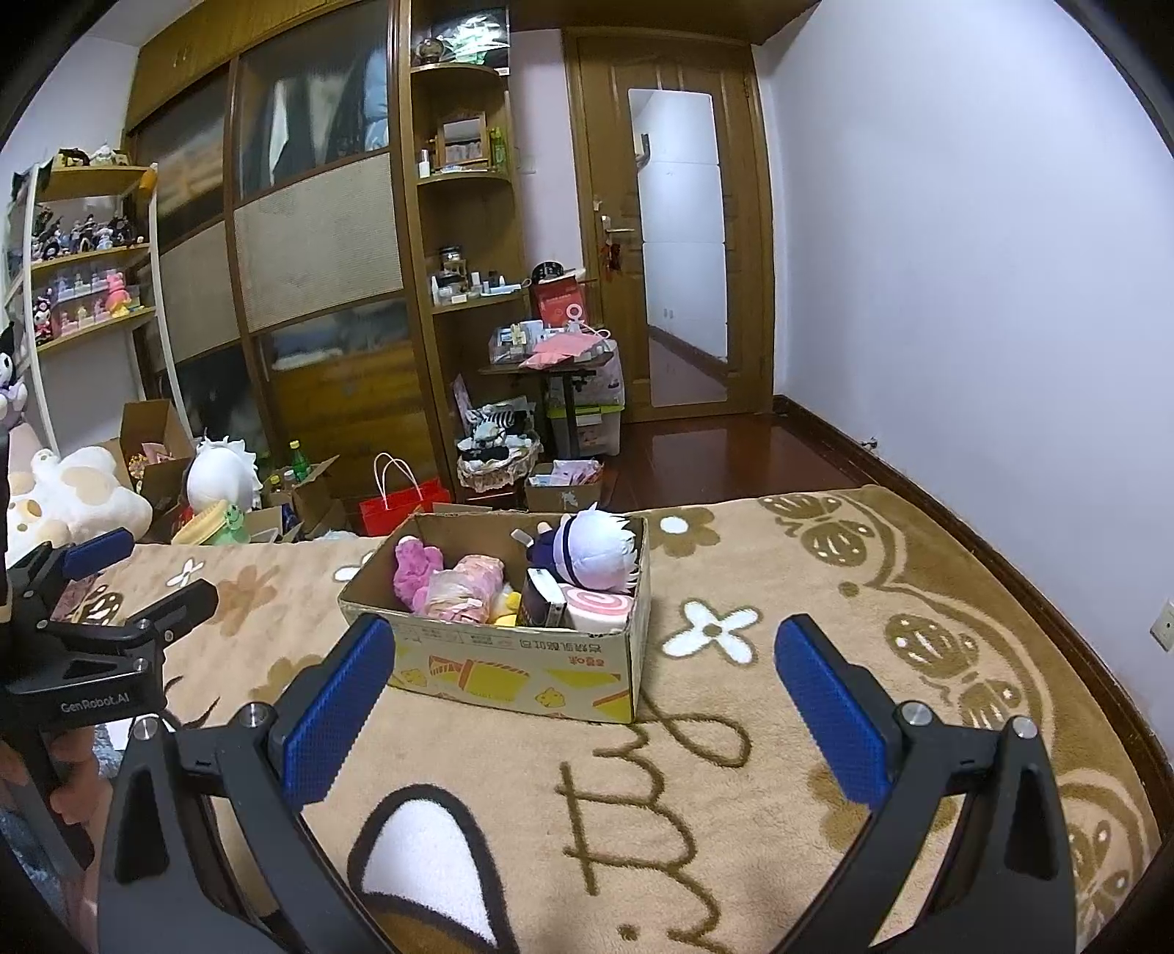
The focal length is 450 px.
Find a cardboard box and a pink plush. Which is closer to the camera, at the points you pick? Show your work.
Cardboard box: at (577, 498), depth ≈ 142.4 cm
Pink plush: at (417, 561), depth ≈ 40.1 cm
Comparison: 40.1 < 142.4
Closer: pink plush
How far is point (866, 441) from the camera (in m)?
1.532
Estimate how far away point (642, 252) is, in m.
1.808
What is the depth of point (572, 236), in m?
1.741
